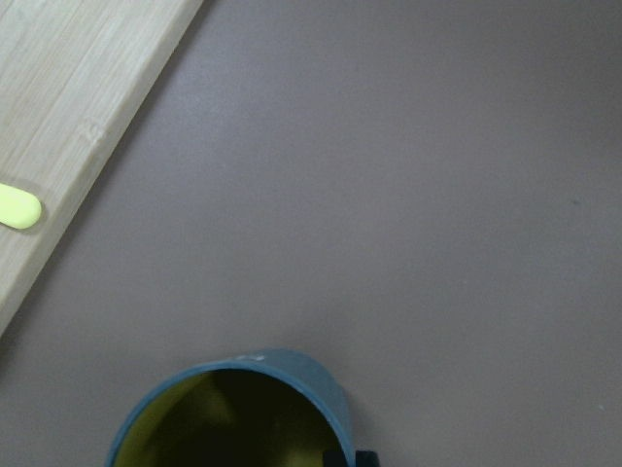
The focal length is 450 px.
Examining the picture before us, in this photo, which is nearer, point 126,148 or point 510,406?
point 510,406

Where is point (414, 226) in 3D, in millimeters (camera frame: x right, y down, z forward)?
(61, -4, 270)

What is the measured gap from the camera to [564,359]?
0.252m

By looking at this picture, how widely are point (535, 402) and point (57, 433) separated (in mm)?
278

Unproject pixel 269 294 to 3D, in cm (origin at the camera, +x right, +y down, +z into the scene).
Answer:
(-2.6, 3.7, 27.0)

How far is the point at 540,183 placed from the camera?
10.57 inches

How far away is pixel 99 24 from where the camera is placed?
289 millimetres

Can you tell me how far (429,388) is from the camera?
10.04 inches

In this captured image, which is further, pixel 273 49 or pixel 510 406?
pixel 273 49

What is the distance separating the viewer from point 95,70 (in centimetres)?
28.4

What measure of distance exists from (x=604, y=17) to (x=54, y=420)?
0.420 metres

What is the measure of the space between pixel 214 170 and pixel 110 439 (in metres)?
0.171

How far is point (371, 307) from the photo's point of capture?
0.265 m

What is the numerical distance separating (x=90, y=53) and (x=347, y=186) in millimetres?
184

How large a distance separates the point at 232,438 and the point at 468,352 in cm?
13.9

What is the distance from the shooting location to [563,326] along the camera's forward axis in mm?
255

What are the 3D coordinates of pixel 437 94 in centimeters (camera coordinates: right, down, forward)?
(7.9, -8.6, 28.2)

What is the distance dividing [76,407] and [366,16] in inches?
11.96

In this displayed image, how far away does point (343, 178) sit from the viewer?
0.278m

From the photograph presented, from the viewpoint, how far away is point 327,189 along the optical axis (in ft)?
0.911
